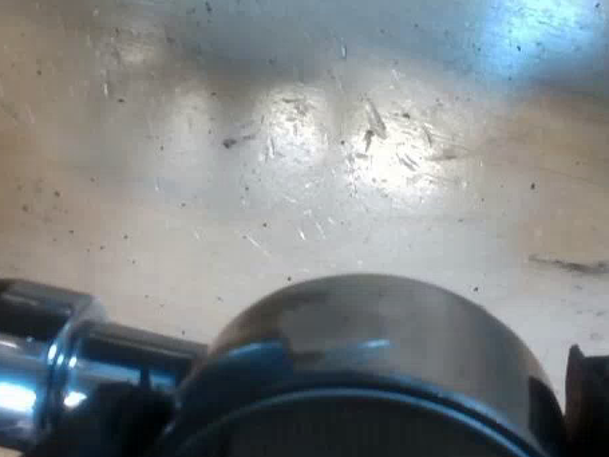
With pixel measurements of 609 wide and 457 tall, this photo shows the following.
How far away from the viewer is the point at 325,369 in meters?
0.096

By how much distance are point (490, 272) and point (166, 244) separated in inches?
4.54

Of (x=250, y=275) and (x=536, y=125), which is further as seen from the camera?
(x=250, y=275)

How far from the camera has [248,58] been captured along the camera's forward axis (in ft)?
0.851

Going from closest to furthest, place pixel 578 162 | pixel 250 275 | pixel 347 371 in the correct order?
pixel 347 371, pixel 578 162, pixel 250 275

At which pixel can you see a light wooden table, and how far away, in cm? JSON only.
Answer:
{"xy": [309, 130], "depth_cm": 25.9}

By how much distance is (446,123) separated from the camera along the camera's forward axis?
0.790 feet

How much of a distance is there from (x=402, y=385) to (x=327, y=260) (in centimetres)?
17.6

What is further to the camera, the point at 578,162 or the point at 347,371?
the point at 578,162

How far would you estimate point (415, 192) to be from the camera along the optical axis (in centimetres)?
25.1

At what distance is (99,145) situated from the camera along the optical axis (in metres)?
0.291

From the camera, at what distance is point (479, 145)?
239 mm

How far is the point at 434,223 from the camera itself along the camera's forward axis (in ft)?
0.825

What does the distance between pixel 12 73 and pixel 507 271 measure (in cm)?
18.3

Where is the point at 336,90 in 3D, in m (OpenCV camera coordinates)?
(0.010, -0.042, 0.251)

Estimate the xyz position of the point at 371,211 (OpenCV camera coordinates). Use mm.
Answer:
(21, -6, 259)

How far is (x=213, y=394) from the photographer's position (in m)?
0.098

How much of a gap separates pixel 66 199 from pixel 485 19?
16.4 centimetres
